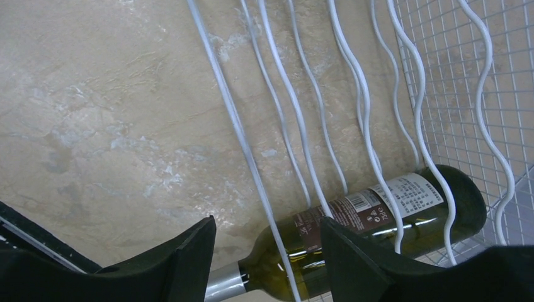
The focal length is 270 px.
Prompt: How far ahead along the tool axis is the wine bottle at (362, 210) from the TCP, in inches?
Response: 2.3 inches.

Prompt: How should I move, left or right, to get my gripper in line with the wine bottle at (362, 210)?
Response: Right.

